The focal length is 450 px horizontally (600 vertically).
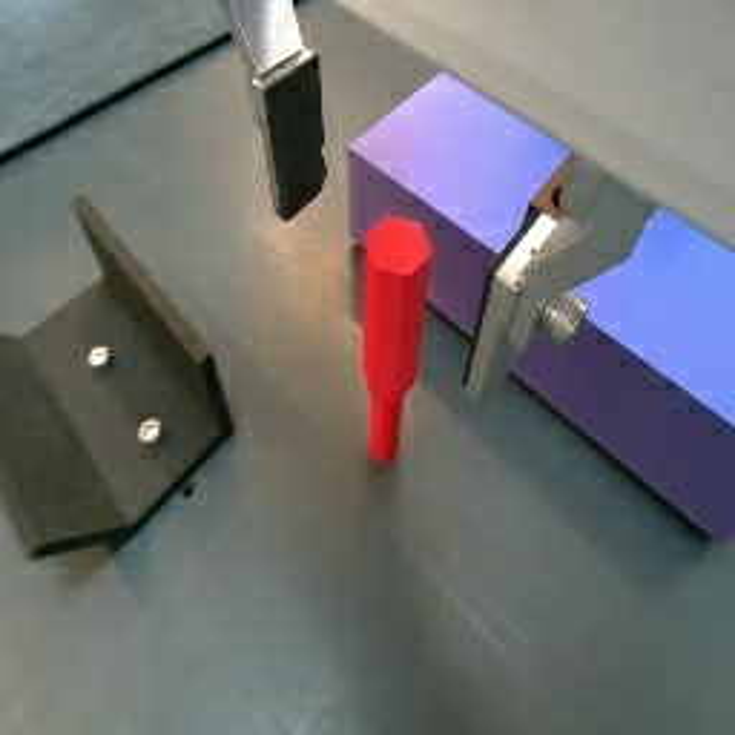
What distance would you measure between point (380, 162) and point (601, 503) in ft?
0.561

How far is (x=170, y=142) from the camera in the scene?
0.344 meters

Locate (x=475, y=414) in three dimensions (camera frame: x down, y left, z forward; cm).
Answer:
(1.9, -6.0, 23.3)

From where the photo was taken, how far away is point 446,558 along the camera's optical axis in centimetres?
19.9

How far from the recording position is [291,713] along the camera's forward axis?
17.1cm

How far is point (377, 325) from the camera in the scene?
0.512ft

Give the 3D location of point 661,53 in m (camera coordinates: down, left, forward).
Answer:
(-0.029, -0.037, 0.055)

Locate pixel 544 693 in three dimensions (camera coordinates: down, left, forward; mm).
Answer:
(96, -73, 174)

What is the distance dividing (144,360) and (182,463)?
0.056 meters

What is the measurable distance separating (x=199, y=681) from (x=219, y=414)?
0.085 metres

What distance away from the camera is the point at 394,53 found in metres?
0.409

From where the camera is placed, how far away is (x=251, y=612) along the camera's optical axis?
0.616 ft

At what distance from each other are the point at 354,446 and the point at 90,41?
34.1cm

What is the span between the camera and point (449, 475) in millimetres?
217

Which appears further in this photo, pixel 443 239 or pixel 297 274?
pixel 297 274

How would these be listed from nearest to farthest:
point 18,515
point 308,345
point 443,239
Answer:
point 18,515 < point 443,239 < point 308,345

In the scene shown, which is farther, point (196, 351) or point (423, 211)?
point (423, 211)

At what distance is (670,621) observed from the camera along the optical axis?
0.612 feet

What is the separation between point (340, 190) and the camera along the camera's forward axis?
1.041 ft

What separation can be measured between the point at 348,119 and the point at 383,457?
0.762 ft

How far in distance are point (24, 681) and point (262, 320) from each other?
162 mm

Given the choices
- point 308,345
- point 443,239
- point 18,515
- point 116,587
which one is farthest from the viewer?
point 308,345

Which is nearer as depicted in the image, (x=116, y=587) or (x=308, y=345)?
(x=116, y=587)
